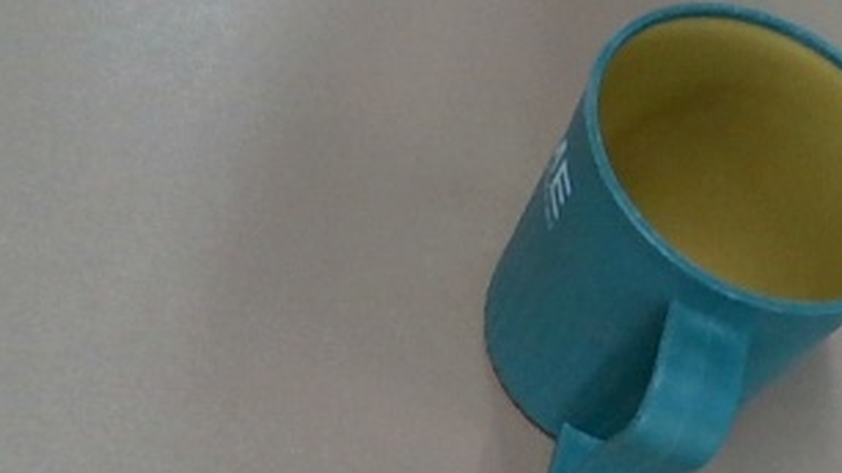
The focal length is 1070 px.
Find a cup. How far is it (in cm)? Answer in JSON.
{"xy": [733, 196], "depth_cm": 29.0}
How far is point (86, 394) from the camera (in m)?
0.262
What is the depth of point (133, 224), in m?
0.291
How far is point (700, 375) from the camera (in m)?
0.211
